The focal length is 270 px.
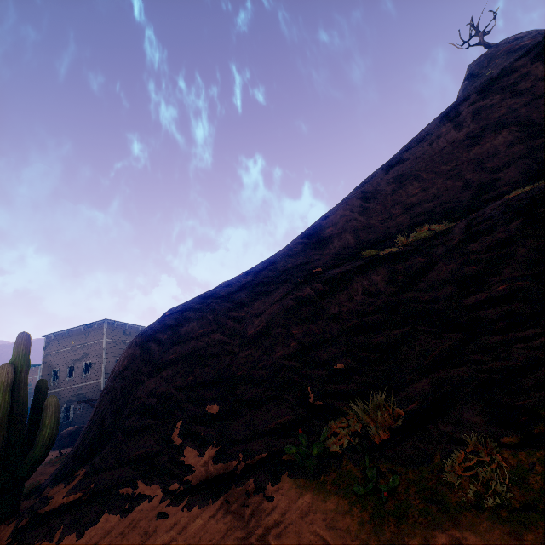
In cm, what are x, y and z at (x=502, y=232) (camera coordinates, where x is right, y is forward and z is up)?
(499, 590, 88)

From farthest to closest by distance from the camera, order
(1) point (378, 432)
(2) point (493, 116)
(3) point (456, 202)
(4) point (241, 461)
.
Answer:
(2) point (493, 116)
(3) point (456, 202)
(4) point (241, 461)
(1) point (378, 432)

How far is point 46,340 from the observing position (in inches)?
1200

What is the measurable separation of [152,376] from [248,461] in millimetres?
4986

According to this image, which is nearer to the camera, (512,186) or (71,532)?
(71,532)

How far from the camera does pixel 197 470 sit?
182 inches

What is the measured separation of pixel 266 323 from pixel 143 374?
14.1ft

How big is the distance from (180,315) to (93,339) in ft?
79.8

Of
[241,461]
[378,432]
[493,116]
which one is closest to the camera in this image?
[378,432]

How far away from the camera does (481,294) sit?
17.1 ft

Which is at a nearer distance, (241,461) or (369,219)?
(241,461)

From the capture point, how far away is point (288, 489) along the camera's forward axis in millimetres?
3662

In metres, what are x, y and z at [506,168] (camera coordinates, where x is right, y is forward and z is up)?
(7.63, 8.90, 3.41)

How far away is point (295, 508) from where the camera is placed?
10.8 ft

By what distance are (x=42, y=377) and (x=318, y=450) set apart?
1441 inches

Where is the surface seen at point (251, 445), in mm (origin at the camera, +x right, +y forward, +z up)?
(-367, 4793, -3048)

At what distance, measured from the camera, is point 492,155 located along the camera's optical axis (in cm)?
948

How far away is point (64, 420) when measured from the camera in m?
26.8

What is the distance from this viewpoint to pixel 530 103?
953 cm

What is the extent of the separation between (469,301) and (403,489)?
371cm

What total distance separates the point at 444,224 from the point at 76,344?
34.9m

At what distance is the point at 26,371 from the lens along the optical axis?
686 cm

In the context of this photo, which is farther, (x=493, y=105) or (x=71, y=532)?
(x=493, y=105)
